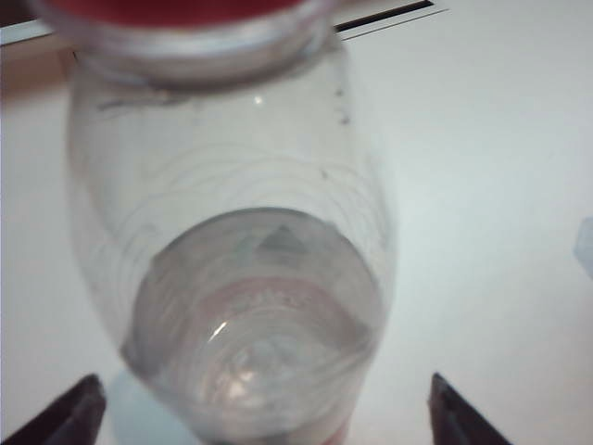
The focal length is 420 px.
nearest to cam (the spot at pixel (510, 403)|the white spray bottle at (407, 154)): No white spray bottle in view
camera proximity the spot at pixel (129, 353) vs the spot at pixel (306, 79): spot at pixel (129, 353)
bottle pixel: (240, 278)
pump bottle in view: No
